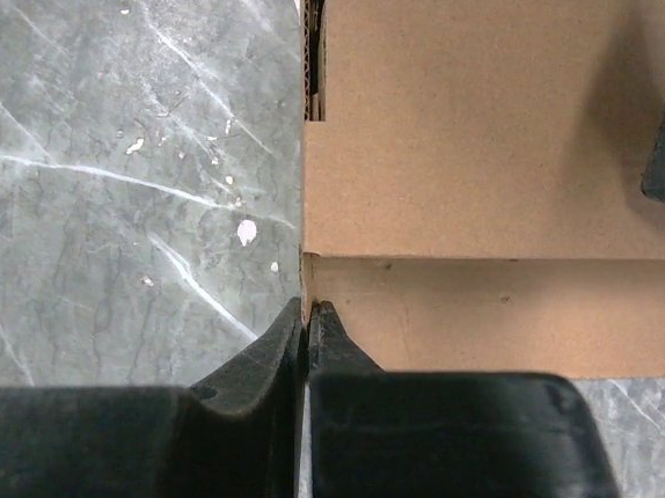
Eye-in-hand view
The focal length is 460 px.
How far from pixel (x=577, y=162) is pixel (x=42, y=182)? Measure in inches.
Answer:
6.3 inches.
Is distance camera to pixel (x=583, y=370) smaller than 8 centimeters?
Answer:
No.
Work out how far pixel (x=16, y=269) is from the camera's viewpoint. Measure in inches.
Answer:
6.0 inches.
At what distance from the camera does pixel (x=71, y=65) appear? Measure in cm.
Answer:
14.9 centimeters.
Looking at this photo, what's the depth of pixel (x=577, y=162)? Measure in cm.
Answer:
10.6 centimeters.
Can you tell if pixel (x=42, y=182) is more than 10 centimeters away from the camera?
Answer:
Yes.
